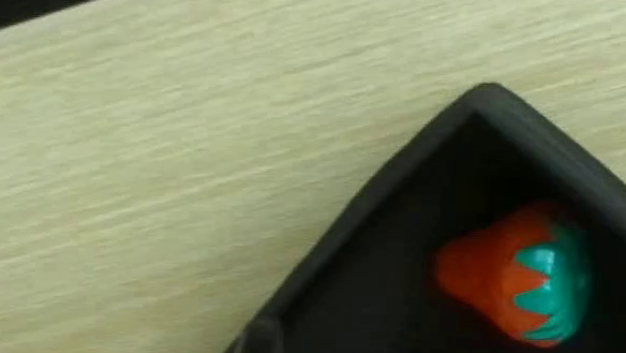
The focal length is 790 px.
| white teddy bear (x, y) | not visible |
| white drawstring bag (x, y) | not in frame |
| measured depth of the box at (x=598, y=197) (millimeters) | 228 |
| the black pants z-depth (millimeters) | not in frame |
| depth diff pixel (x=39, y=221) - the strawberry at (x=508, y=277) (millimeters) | 78 |
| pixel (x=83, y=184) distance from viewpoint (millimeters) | 313 |
